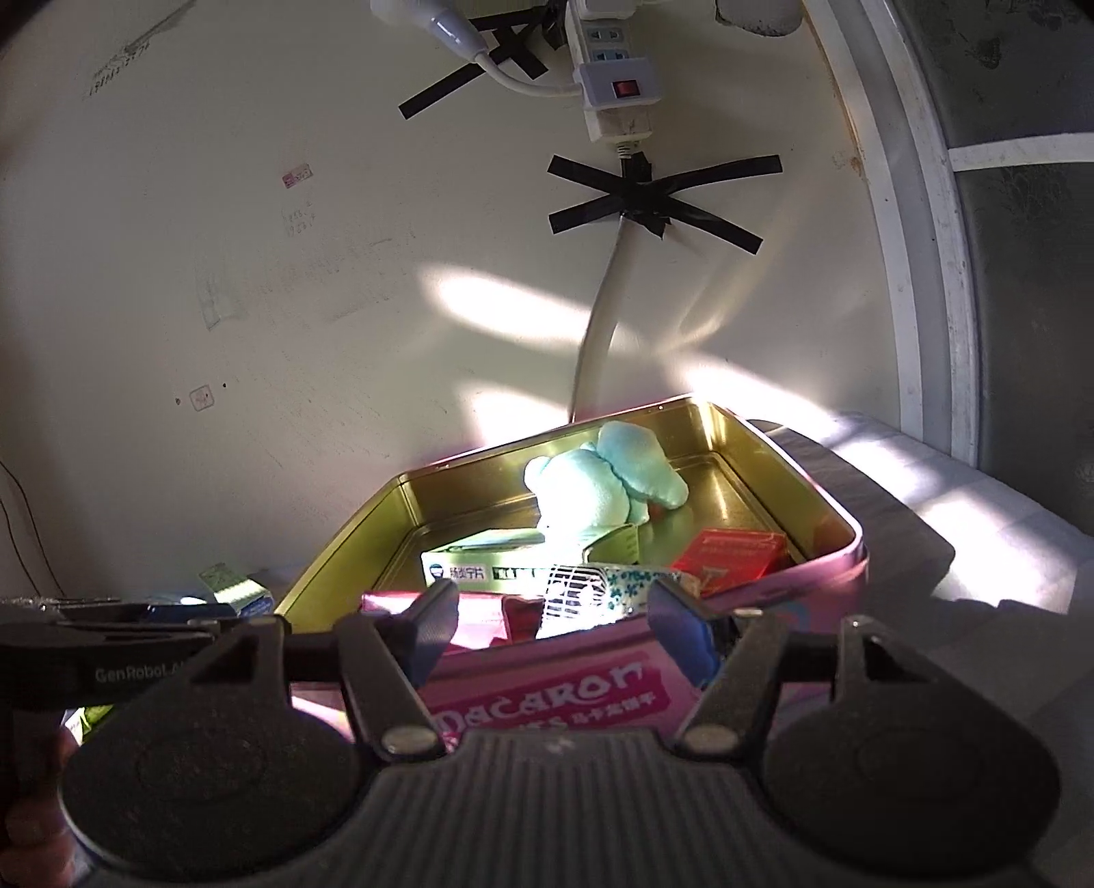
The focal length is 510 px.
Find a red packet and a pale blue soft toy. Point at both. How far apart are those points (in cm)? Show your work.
Red packet: at (727, 559), depth ≈ 26.3 cm
Pale blue soft toy: at (606, 482), depth ≈ 36.5 cm
Difference in the image plane ≈ 7.0 cm
Depth difference = 36.5 - 26.3 = 10.2 cm
Distance = √(difference in the image plane² + depth difference²) = √(7.0² + 10.2²) = 12.4 cm
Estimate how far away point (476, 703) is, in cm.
18.5
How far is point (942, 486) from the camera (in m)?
0.291
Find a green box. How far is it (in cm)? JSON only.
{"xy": [514, 562], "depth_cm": 29.1}
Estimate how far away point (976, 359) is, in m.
0.381
